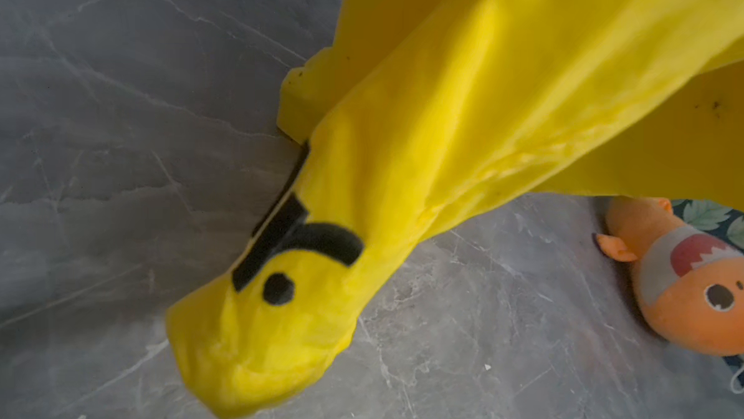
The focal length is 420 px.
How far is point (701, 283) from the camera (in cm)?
41.0
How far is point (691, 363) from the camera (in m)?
0.485
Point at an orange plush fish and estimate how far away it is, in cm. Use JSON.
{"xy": [702, 290], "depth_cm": 40.8}
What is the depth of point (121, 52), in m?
0.249
